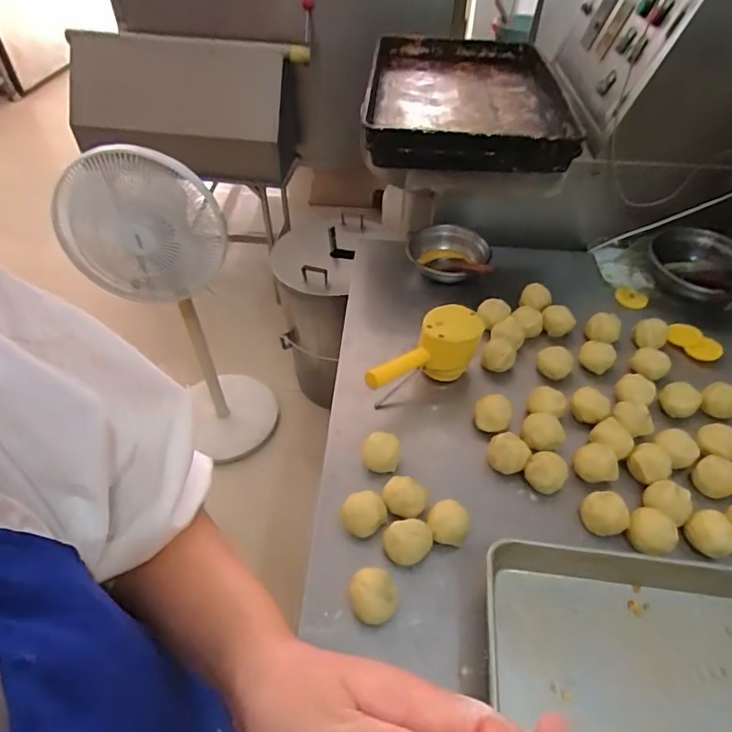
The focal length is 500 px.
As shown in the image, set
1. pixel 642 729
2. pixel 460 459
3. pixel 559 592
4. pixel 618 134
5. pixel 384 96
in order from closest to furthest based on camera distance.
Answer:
pixel 642 729, pixel 559 592, pixel 460 459, pixel 618 134, pixel 384 96

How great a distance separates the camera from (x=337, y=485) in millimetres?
687

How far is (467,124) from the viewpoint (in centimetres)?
105.5

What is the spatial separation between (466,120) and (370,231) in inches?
21.17

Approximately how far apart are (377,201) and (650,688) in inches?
92.73

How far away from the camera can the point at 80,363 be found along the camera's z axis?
0.978ft

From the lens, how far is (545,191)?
3.401 ft

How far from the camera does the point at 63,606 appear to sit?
0.21 metres

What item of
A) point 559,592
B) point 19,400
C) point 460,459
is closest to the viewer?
point 19,400

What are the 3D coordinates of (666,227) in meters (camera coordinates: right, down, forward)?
(0.607, -0.279, 0.999)

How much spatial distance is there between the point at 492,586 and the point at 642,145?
1040 millimetres

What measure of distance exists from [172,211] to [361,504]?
2.768 ft

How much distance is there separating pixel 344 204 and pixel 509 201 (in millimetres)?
1781

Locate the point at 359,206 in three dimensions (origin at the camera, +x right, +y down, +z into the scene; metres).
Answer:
(-0.030, -0.824, 2.634)

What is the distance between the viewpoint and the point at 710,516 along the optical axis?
616 mm

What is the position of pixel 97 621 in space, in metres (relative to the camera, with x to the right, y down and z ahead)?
(-0.114, 0.109, 0.217)

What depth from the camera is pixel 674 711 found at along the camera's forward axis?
49.0 cm

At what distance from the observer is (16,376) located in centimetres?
23.6

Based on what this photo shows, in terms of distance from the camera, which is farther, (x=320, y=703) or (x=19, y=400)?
(x=19, y=400)

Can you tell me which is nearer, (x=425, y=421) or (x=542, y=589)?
(x=542, y=589)

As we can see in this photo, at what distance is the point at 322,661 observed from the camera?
22.6 cm

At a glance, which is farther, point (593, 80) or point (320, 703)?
point (593, 80)

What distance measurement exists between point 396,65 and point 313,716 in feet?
4.83
